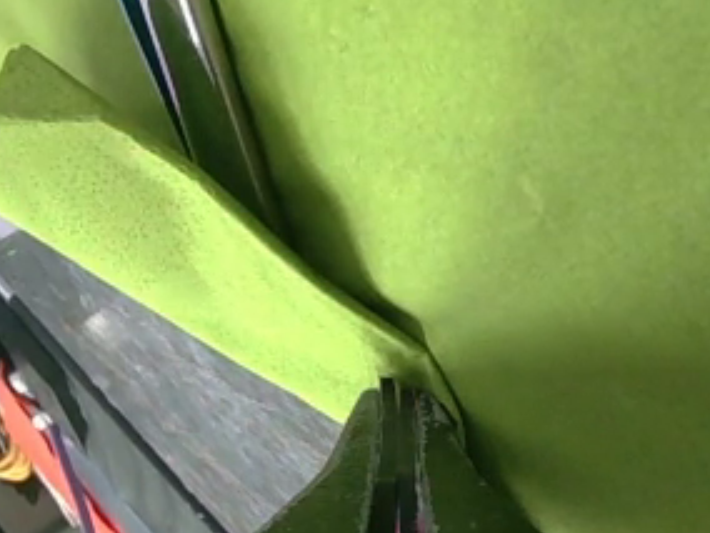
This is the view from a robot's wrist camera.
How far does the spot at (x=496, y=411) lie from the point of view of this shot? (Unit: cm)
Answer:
12.7 cm.
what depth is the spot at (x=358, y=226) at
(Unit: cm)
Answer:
13.0 cm.
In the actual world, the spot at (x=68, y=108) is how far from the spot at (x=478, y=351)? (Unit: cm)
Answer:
7.1 cm.
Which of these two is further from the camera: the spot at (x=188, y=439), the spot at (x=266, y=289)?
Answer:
The spot at (x=188, y=439).
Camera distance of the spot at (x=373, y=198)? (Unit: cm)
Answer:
12.3 cm.
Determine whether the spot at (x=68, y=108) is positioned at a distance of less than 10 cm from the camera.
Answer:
No.
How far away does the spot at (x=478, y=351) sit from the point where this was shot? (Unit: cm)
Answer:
12.2 cm.
